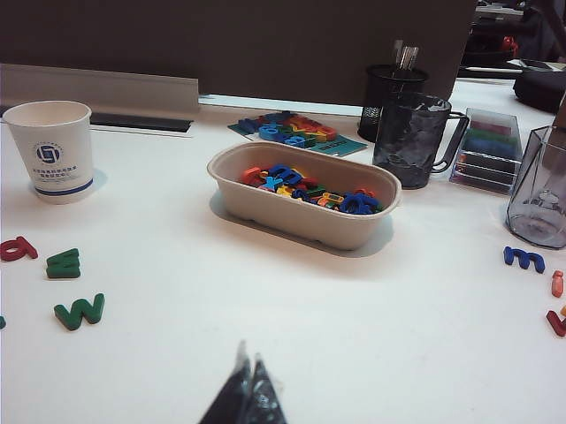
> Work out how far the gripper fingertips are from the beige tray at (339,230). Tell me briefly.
The beige tray lies roughly 10.2 inches from the fingertips.
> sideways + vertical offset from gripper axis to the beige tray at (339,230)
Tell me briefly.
You'd move 1.9 inches right and 4.5 inches down.
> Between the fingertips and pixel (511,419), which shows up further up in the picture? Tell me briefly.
In the picture, the fingertips appear further up.
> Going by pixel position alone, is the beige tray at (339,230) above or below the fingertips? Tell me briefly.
The beige tray at (339,230) appears above the fingertips in the frame.
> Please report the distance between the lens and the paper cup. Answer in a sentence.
The distance from the camera to the paper cup comes out to 14.1 inches.
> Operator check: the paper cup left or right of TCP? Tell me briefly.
Measured against the claw, the paper cup lies left.
